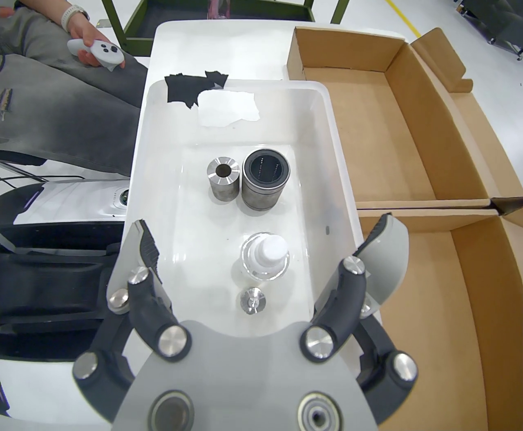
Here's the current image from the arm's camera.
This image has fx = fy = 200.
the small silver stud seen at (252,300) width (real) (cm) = 2.5
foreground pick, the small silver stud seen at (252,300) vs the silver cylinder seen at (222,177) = small silver stud
